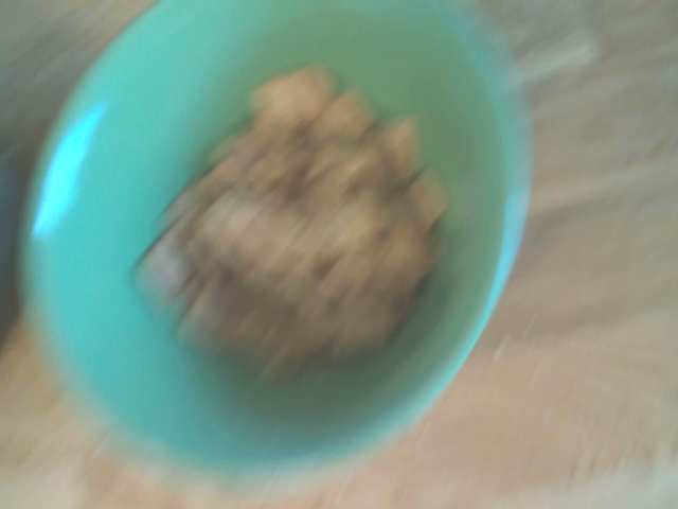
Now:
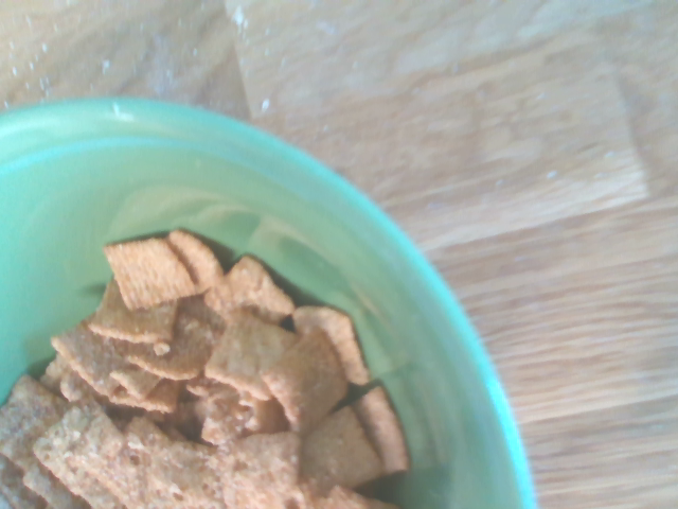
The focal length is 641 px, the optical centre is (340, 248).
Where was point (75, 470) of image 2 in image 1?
[223, 237]
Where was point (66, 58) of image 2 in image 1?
out of view
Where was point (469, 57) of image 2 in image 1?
out of view
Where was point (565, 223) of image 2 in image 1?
[538, 84]
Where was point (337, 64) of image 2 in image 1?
out of view
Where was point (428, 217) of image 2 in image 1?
hidden
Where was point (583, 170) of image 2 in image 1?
[548, 51]
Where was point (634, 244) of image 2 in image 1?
[582, 95]
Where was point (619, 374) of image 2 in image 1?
[576, 176]
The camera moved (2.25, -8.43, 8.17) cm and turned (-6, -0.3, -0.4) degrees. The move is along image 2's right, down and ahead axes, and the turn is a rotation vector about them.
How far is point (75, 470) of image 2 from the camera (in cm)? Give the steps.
In image 1: (223, 237)
Lens distortion: small
With the camera's turn undone = (223, 237) rotated by (6, 0.3, 0.4) degrees = (226, 169)
Disparity in y = 169 − 470 = -301 px
Pixels from centre = 169 − 248 = -79 px
Depth = (focal length × move down − pixels from centre × move ahead) / disparity = (641 × (-8.43) − (-79) × 8.17) / (-301) = (-5403.63 − (-645.43)) / (-301) = -4758.2 / (-301) = 15.8 cm
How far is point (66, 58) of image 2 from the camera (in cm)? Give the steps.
In image 1: out of view, so can't triangulate
Depth by eye ≈ 19.6 cm
